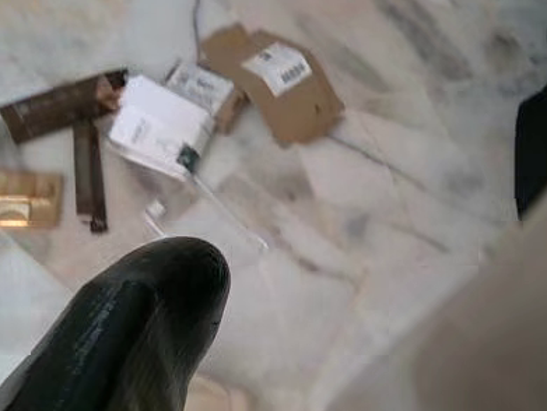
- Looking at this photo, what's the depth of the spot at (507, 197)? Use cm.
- I'd say 98.6 centimetres.
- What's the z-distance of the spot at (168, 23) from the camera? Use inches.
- It's about 41.2 inches away.
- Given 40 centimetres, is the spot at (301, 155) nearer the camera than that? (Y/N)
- N
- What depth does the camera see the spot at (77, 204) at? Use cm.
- 82.9 centimetres, roughly.
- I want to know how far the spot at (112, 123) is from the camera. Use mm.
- 915 millimetres, roughly.
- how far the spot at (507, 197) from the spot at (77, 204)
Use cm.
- approx 71.4 centimetres
